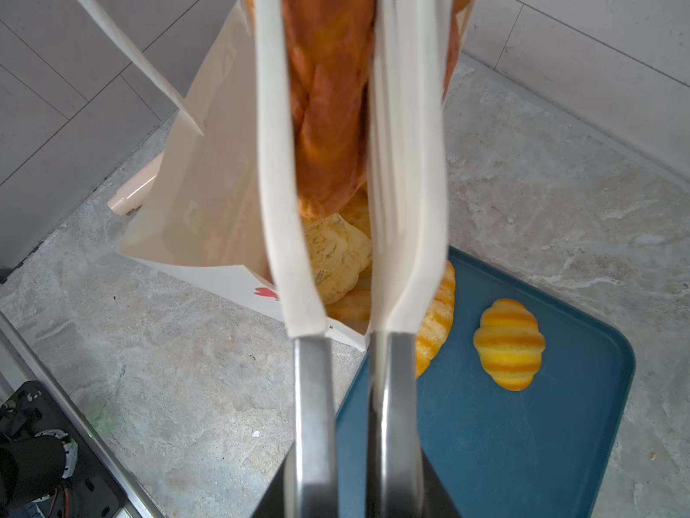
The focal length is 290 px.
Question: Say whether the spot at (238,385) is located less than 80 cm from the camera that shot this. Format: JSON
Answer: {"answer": true}

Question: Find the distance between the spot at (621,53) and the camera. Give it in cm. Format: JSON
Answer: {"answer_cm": 37.0}

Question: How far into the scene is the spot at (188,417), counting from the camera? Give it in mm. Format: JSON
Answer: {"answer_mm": 351}

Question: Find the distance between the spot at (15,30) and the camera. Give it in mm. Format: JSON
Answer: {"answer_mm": 368}

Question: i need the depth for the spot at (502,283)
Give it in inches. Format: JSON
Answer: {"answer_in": 14.2}

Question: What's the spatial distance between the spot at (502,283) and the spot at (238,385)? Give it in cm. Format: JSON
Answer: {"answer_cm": 35.2}

